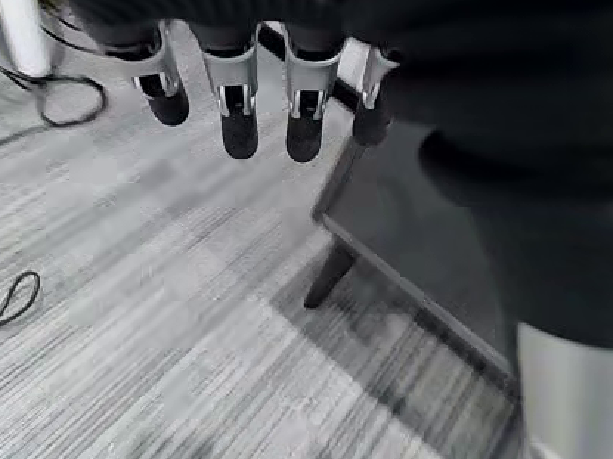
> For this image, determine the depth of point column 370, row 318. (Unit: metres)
0.716 metres
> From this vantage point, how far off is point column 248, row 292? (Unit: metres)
0.676 metres
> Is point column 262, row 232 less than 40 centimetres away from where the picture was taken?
nope
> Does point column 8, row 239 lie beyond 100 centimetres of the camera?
nope
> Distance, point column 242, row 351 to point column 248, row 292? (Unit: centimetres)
8.9 centimetres
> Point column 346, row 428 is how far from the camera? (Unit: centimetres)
61.3 centimetres
